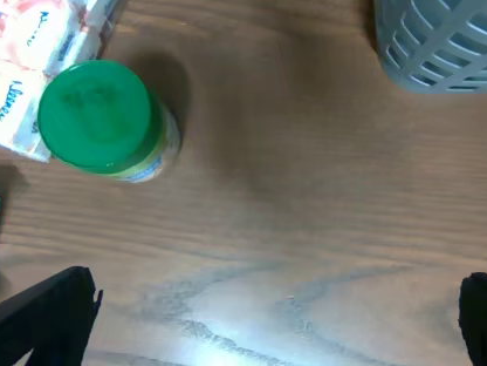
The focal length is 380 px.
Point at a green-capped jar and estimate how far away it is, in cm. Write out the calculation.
Position in the image: (107, 124)
Edge pixels: (69, 163), (144, 88)
Apparent size = √((144 − 69)² + (163 − 88)²) = 106 px
True size ≈ 6.1 cm
Distance from the camera = focal length × true size ÷ apparent size = 380 × 6.1 ÷ 106 = 21.9 cm
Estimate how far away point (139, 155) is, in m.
0.23
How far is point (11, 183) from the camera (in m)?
0.29
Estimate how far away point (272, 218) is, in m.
0.30
